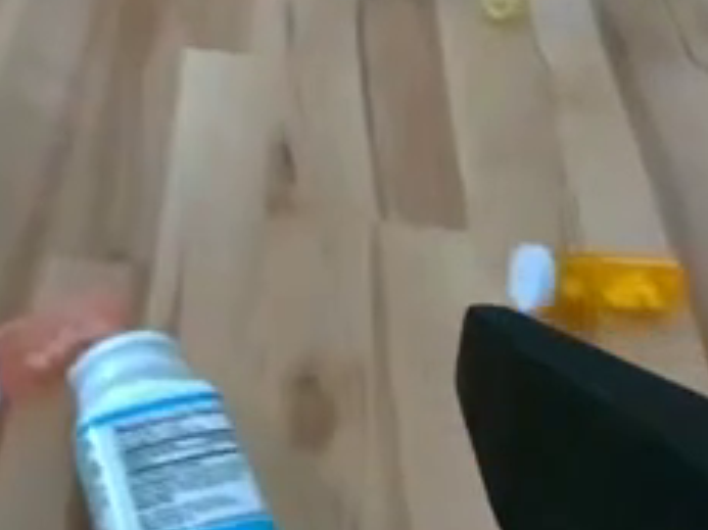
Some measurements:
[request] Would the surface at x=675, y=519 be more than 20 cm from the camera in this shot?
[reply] no
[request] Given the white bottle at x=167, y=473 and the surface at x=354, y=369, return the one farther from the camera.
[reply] the surface at x=354, y=369
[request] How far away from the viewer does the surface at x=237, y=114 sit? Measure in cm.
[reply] ~46.6 cm
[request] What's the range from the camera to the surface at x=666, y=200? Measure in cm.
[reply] ~48.7 cm
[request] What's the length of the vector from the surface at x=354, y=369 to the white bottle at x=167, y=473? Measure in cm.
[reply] ~10.6 cm
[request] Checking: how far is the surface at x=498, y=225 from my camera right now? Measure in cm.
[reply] ~45.5 cm
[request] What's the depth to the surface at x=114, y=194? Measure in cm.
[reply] ~41.6 cm
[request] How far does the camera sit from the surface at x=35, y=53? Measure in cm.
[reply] ~46.4 cm
